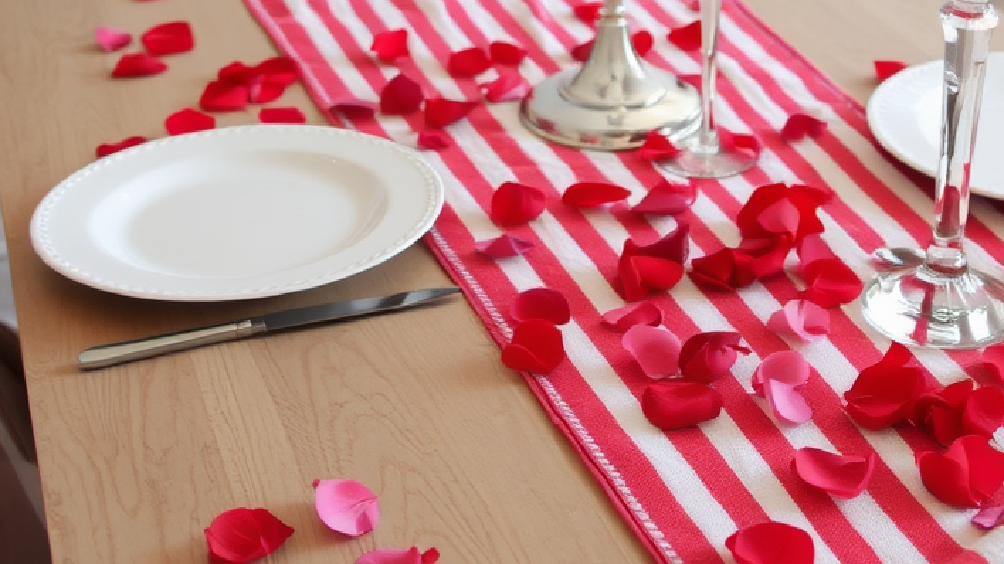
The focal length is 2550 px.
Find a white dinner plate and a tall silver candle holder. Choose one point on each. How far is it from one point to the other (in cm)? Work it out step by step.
White dinner plate: at (237, 213), depth ≈ 135.3 cm
Tall silver candle holder: at (946, 265), depth ≈ 126.8 cm
Difference in the image plane ≈ 36.8 cm
Depth difference = 135.3 - 126.8 = 8.5 cm
Total distance = sqrt(difference in the image plane^2 + depth difference^2) = sqrt(36.8^2 + 8.5^2) = 37.8 cm
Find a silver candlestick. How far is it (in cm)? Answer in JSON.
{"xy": [613, 57], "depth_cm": 148.7}
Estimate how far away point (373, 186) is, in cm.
137.2
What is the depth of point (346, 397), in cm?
121.4
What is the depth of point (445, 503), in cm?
114.1
